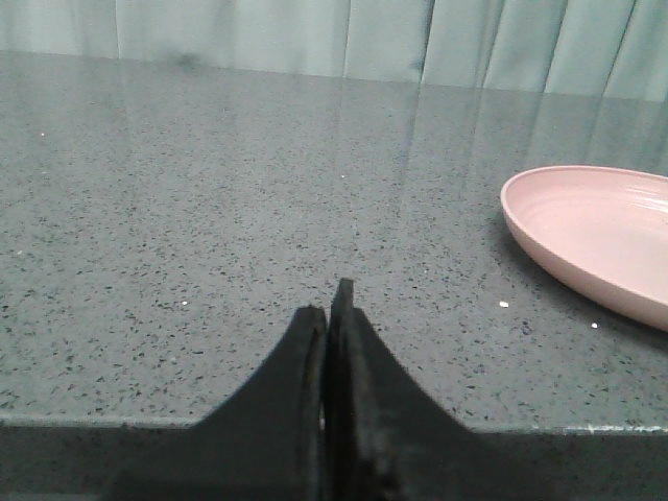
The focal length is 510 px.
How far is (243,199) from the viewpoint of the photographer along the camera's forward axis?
13.95 inches

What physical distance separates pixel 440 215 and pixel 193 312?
7.37 inches

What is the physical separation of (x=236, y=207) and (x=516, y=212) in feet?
0.610

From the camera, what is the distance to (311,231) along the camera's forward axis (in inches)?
12.59

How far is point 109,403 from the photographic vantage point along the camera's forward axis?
0.188 metres

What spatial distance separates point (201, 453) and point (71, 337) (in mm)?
185

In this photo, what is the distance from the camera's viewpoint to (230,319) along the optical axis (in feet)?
0.773

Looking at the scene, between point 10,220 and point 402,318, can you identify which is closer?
point 402,318

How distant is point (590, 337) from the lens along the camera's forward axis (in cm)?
24.5

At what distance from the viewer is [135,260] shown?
0.275 m

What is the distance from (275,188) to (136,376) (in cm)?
19.7

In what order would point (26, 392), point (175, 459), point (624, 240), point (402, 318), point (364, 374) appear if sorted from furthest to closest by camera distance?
point (624, 240)
point (402, 318)
point (26, 392)
point (364, 374)
point (175, 459)

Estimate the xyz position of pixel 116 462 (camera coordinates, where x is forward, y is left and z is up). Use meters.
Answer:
(0.184, 0.078, -0.084)

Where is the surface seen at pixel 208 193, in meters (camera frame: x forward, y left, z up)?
(0.359, 0.089, 0.024)

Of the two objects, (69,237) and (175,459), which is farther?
(69,237)

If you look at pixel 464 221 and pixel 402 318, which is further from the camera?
pixel 464 221

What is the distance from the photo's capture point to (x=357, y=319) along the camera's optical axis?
11.0 cm

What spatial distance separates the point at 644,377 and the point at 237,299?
0.186 metres

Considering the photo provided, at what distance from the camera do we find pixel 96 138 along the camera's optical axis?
0.441m

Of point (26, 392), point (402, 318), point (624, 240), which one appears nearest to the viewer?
point (26, 392)

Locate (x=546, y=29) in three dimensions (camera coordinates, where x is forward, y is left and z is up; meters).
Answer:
(0.741, -0.304, 0.284)

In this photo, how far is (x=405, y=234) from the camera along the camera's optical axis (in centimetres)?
32.6
